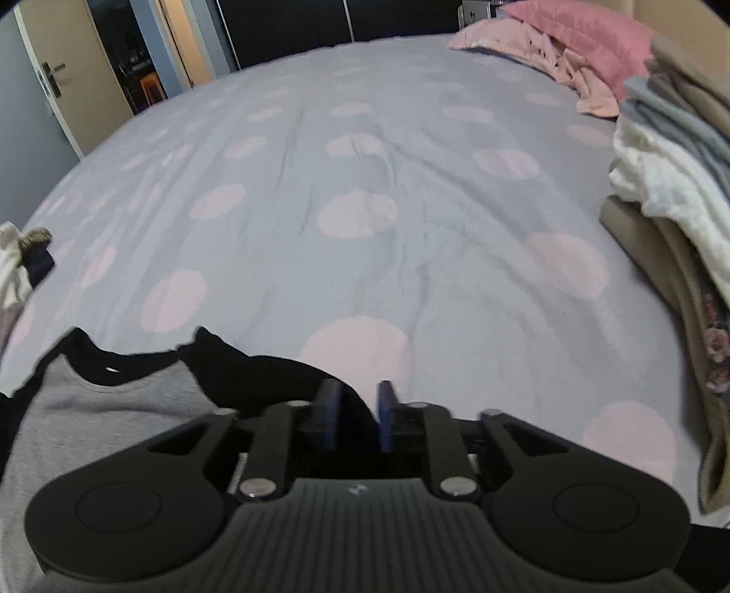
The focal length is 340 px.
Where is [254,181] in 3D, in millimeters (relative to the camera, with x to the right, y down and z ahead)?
(-124, -148, 370)

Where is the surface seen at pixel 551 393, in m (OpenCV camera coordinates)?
(0.108, 0.049, 0.168)

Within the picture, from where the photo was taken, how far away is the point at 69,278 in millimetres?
340

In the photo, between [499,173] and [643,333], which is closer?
[643,333]

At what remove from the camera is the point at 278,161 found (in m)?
0.391

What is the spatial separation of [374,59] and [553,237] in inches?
30.12

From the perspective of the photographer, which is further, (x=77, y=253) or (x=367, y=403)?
(x=77, y=253)

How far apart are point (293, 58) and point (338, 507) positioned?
4.250 feet

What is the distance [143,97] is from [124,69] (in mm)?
494

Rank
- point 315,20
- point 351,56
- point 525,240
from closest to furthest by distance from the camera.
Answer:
point 525,240 < point 351,56 < point 315,20

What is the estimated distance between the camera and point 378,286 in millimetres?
239

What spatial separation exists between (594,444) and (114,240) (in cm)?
53.3

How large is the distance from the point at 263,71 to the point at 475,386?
1125 millimetres

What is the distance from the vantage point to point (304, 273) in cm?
25.9

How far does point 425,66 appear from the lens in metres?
0.607

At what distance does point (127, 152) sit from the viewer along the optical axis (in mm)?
667

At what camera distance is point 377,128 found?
40.7 cm

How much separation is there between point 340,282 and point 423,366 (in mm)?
90

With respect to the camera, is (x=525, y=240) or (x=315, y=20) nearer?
(x=525, y=240)

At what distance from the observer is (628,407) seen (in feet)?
0.491

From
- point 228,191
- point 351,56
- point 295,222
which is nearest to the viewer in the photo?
point 295,222

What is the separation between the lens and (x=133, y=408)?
0.178 m

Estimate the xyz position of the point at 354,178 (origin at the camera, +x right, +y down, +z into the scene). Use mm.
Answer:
(-6, -133, 334)
